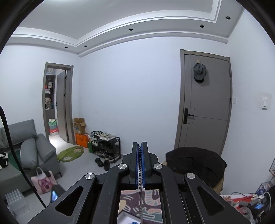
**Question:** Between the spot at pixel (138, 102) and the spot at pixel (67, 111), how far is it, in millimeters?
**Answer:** 1948 mm.

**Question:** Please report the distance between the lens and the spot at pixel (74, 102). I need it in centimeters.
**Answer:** 234.4 cm.

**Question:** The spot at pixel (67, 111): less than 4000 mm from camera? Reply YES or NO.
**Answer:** YES.

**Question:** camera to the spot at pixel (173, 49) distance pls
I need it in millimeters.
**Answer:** 1391 mm.

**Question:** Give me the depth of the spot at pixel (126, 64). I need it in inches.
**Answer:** 68.3 in.

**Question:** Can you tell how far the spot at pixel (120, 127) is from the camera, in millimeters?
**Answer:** 1995 mm.

